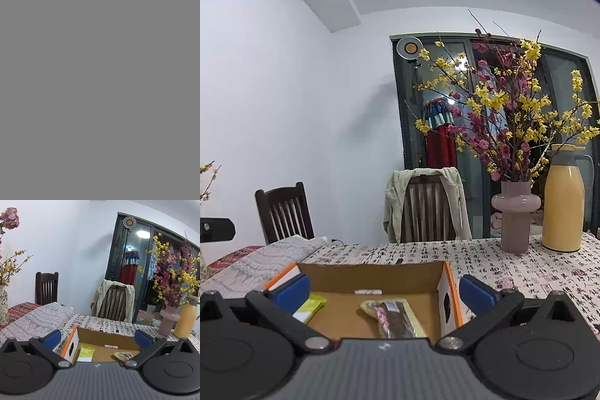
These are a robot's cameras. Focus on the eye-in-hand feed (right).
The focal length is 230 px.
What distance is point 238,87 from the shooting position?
0.796m

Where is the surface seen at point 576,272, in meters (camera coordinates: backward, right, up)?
(-0.419, 0.440, -0.163)

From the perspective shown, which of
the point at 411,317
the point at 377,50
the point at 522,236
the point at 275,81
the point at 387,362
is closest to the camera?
the point at 387,362

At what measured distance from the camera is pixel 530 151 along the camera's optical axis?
1.901ft

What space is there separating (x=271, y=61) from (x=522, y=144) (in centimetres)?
137.4

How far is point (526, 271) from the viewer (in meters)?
0.473

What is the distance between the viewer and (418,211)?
1.511 metres

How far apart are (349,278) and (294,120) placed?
1.237 m

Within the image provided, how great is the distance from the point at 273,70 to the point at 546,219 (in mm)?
1535

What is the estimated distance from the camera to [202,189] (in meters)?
0.614

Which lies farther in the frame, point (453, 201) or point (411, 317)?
point (453, 201)

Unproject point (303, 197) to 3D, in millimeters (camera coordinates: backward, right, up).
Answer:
(-1306, -583, 22)

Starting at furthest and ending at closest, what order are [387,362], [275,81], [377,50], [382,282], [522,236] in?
[377,50] → [275,81] → [522,236] → [382,282] → [387,362]

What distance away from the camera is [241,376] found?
1.17 inches

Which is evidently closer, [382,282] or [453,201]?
[382,282]

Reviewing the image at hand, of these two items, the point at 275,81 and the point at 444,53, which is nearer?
the point at 275,81

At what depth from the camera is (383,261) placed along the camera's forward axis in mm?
622

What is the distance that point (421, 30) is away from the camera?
1892 millimetres

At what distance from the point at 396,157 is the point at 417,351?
6.821ft

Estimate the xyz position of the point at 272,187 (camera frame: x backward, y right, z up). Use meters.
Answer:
(-1.073, -0.665, 0.078)

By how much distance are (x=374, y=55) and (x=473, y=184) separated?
5.328ft

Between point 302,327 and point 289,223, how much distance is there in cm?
123.5

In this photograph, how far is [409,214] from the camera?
1518 millimetres
